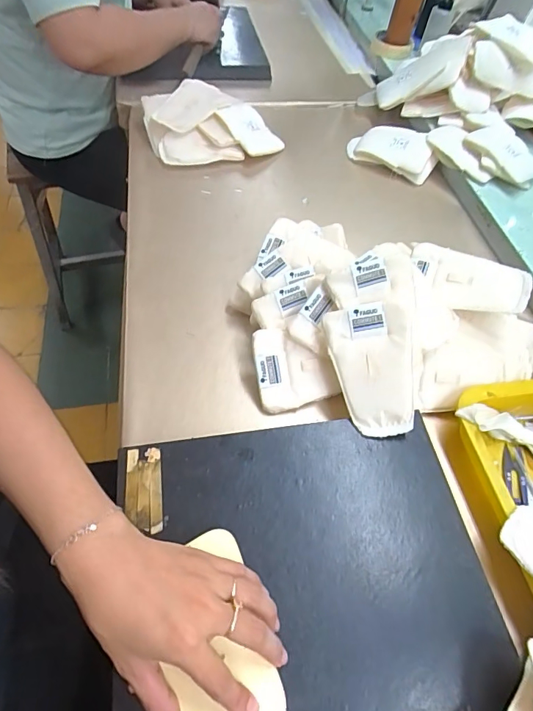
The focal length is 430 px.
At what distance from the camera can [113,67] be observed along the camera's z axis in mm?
728

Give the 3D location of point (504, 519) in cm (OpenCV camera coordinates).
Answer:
(21.2, 14.6, 38.0)

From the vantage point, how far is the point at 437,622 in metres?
0.344

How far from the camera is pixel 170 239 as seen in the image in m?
0.598

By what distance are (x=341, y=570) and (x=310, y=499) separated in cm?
6.3

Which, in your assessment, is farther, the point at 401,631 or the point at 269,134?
the point at 269,134

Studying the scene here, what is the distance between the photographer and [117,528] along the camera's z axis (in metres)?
0.298

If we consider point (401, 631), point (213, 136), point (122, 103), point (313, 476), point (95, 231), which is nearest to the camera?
point (401, 631)

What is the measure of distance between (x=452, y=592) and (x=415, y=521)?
0.195 feet

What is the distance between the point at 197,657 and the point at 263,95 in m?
0.903

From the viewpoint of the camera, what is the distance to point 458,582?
0.359 metres

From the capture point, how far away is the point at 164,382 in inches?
18.61

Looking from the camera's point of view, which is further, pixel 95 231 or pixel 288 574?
pixel 95 231

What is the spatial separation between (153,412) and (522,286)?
0.416 metres

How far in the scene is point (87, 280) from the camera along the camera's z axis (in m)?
1.417

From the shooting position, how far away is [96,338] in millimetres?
1323

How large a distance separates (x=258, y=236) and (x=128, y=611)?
1.550 feet

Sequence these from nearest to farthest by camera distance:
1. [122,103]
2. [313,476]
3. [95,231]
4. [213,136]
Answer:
[313,476]
[213,136]
[122,103]
[95,231]

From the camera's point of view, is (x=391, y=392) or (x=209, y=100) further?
(x=209, y=100)

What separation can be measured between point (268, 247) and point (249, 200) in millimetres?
157

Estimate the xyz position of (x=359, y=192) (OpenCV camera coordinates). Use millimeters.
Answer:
(147, -259, 676)

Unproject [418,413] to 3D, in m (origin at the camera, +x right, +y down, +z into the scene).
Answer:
(0.159, 0.061, 0.447)

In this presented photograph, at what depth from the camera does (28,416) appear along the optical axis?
32.2 centimetres
